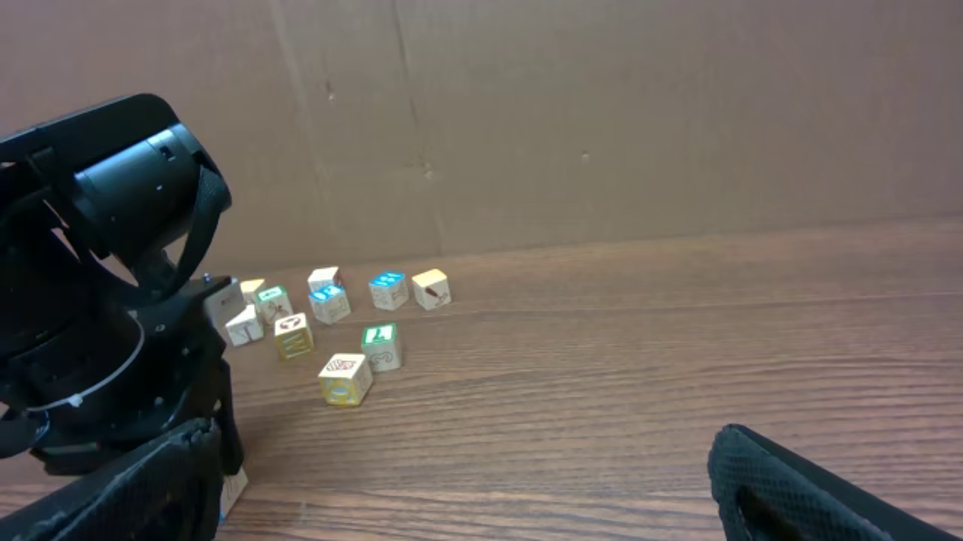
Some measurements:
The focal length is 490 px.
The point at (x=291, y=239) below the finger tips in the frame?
No.
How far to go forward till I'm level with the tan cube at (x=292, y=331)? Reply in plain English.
The tan cube at (x=292, y=331) is 33.1 centimeters ahead.
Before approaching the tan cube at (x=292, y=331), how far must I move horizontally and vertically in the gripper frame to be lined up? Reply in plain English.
Move 18.1 centimeters left and 18.0 centimeters down.
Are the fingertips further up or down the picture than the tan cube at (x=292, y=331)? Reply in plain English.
The fingertips are further down in the picture.
